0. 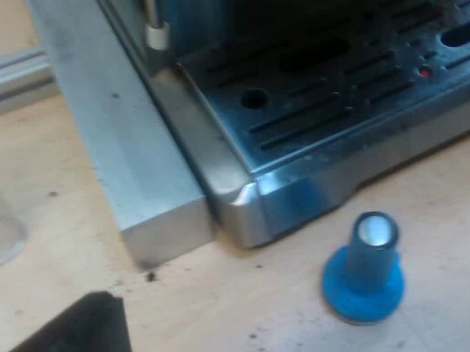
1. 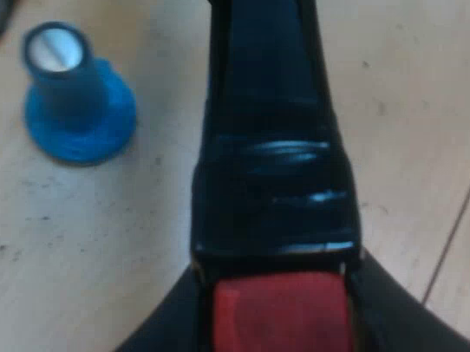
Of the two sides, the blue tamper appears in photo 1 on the left.
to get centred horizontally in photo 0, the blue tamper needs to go left.
